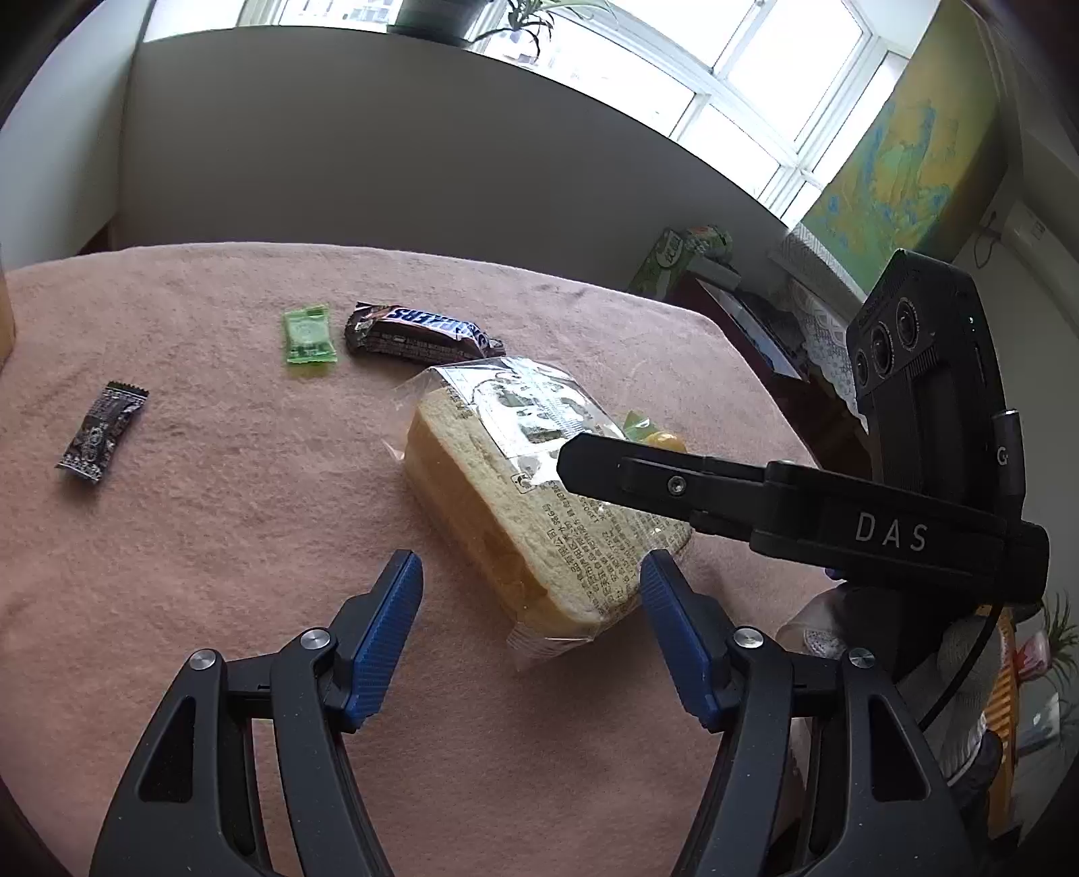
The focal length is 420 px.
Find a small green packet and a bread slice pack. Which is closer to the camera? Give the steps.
Small green packet: pixel (309, 324), depth ≈ 18.3 cm
Bread slice pack: pixel (560, 555), depth ≈ 12.1 cm
Comparison: 12.1 < 18.3
Answer: bread slice pack
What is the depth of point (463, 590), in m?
0.139
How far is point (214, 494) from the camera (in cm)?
11.9
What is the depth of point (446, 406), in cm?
13.3
